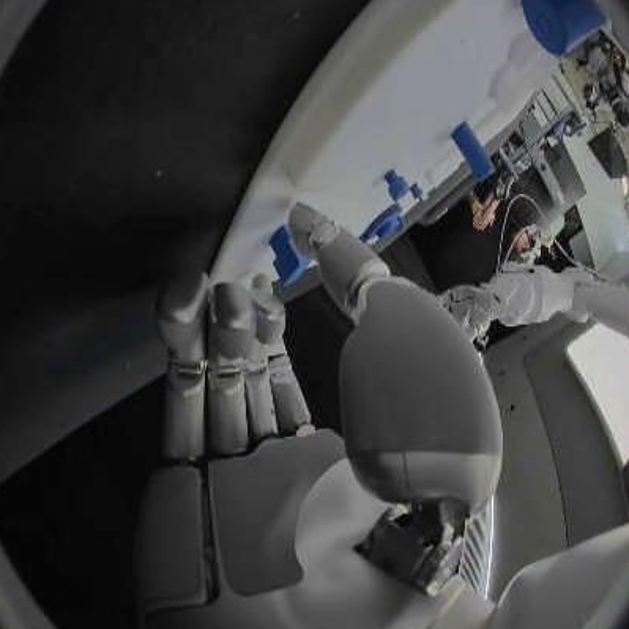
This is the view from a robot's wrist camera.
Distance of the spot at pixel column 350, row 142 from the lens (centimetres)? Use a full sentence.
In this image, the depth of the spot at pixel column 350, row 142 is roughly 6.9 cm.

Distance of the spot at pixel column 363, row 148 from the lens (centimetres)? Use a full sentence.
In this image, the depth of the spot at pixel column 363, row 148 is roughly 7.8 cm.

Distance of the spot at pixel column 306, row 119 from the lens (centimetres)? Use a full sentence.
In this image, the depth of the spot at pixel column 306, row 119 is roughly 6.1 cm.

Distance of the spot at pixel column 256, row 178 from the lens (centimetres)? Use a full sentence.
In this image, the depth of the spot at pixel column 256, row 178 is roughly 7.8 cm.

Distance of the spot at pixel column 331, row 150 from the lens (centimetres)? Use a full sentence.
In this image, the depth of the spot at pixel column 331, row 150 is roughly 6.7 cm.

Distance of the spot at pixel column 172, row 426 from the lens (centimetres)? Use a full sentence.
In this image, the depth of the spot at pixel column 172, row 426 is roughly 7.0 cm.

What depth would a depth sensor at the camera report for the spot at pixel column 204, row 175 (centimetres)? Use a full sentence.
The depth of the spot at pixel column 204, row 175 is 6.6 cm.

